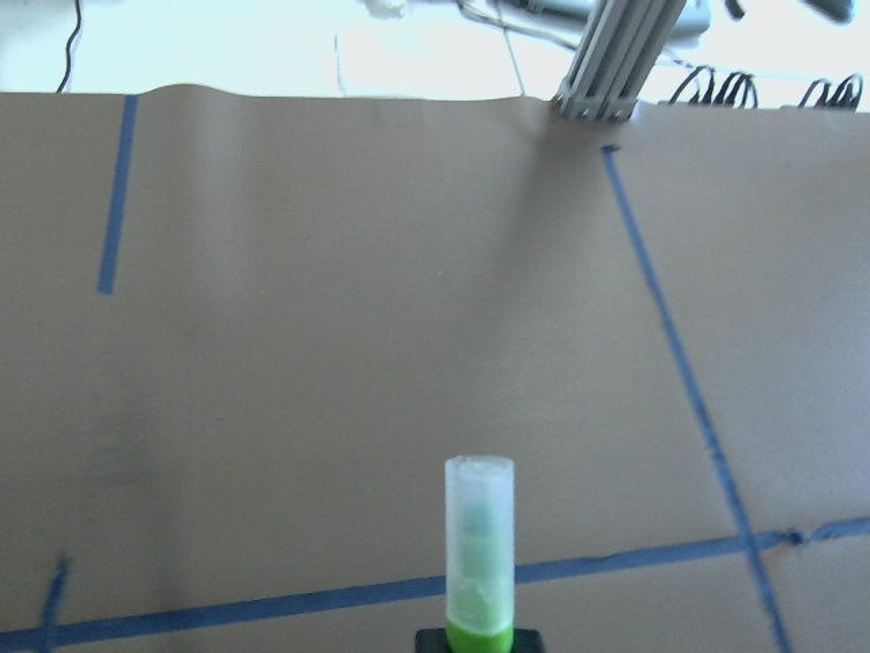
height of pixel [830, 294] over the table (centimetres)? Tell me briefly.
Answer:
Its height is 0.0 centimetres.
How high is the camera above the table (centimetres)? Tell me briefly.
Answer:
The camera is at 37.0 centimetres.
